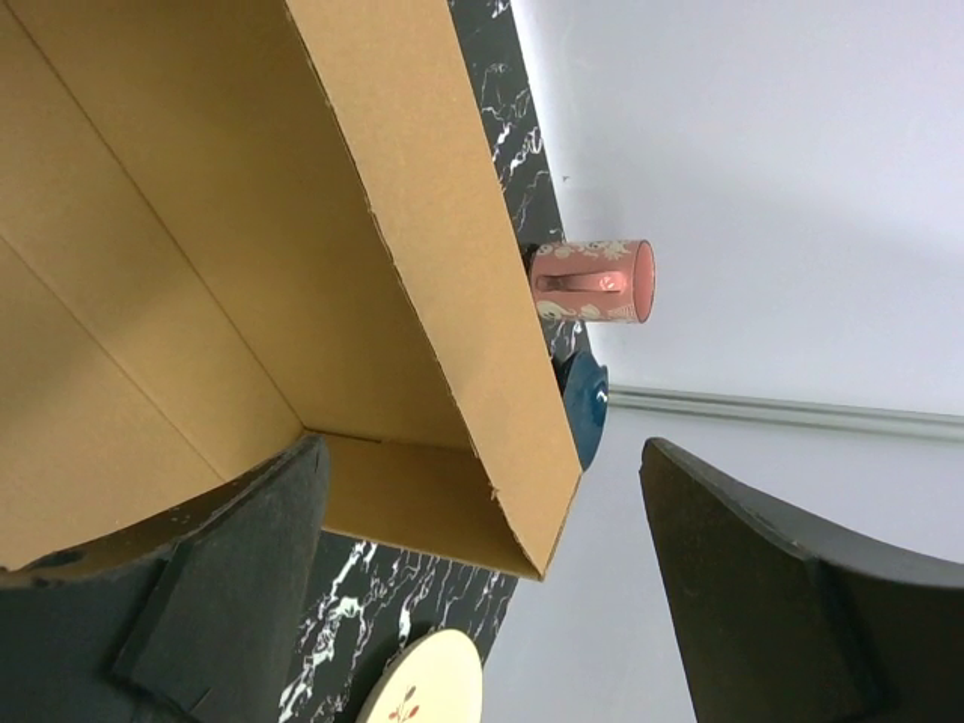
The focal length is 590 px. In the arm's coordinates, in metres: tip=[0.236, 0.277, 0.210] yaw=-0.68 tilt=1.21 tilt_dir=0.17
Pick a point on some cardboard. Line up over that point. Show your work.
Cardboard: pixel (259, 249)
Spot straight below the gripper: (81, 396)
Offset right in the image ≈ 0.049 m
Offset up in the image ≈ 0.062 m
Image right, in the arm's axes = (cos(yaw), sin(yaw)) = (cos(-0.68), sin(-0.68)) = (0.778, -0.629)
Image up, in the arm's axes = (-sin(yaw), cos(yaw)) = (0.629, 0.778)
Move = offset right × image right + offset up × image up = 0.049 × (0.778, -0.629) + 0.062 × (0.629, 0.778) = (0.077, 0.017) m
Target = tip + move = (0.236, 0.277) + (0.077, 0.017) = (0.313, 0.294) m
Length of the move = √(0.077² + 0.017²) = 0.079 m
Lined up already (within 0.02 m)? 0.079 ≥ 0.02, so no
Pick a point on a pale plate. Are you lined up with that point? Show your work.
Pale plate: pixel (433, 684)
Spot straight below the gripper: (81, 396)
Offset right in the image ≈ 0.263 m
Offset up in the image ≈ -0.285 m
Image right, in the arm's axes = (cos(yaw), sin(yaw)) = (cos(-0.68), sin(-0.68)) = (0.778, -0.629)
Image up, in the arm's axes = (-sin(yaw), cos(yaw)) = (0.629, 0.778)
Move = offset right × image right + offset up × image up = 0.263 × (0.778, -0.629) + (-0.285) × (0.629, 0.778) = (0.025, -0.387) m
Target = tip + move = (0.236, 0.277) + (0.025, -0.387) = (0.261, -0.110) m
Length of the move = √(0.025² + (-0.387)²) = 0.388 m
Lined up (within 0.02 m)? 0.388 ≥ 0.02, so no
